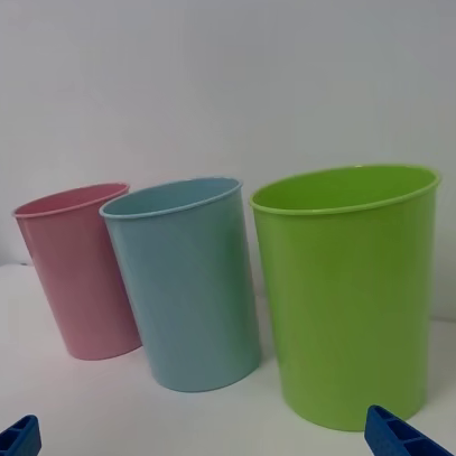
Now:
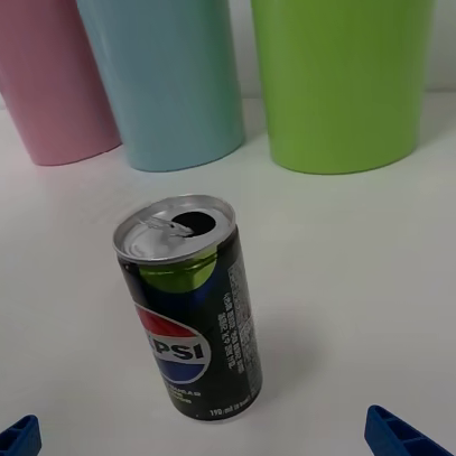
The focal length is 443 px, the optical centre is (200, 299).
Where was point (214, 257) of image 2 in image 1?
out of view
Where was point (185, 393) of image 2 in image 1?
out of view
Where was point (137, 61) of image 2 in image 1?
[161, 305]
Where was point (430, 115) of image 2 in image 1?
[442, 356]
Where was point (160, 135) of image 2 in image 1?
[180, 362]
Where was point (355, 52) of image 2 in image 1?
[355, 339]
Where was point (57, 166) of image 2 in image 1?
[88, 361]
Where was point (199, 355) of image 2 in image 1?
out of view
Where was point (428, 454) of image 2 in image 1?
on the gripper
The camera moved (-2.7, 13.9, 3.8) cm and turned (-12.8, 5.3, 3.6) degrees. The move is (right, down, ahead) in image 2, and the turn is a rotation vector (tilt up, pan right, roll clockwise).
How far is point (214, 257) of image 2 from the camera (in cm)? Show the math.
Same point in image 1: out of view, so can't triangulate
Depth: about 16.7 cm
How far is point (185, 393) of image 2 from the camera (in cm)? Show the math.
Same point in image 1: out of view, so can't triangulate
Depth: about 21.2 cm
